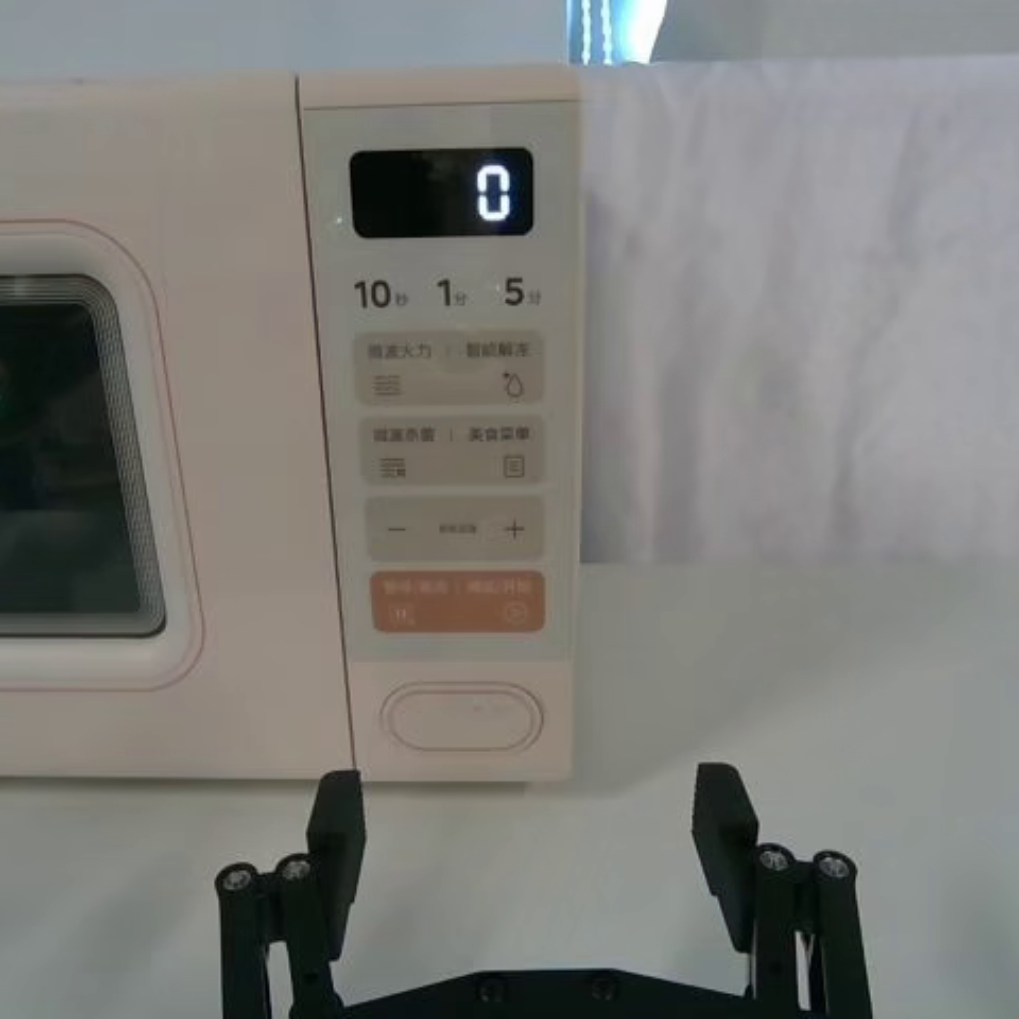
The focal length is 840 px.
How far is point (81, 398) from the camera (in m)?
0.27
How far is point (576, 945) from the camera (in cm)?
25.6
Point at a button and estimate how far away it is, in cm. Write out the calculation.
Pixel: (463, 720)
Endpoints: (381, 717), (542, 717)
Span in the image = 542 - 381 = 161 px
Physical span ≈ 5.7 cm
Depth = focal length × physical span / span in the image = 840 × 5.7 / 161 = 29.7 cm
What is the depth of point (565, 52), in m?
0.69
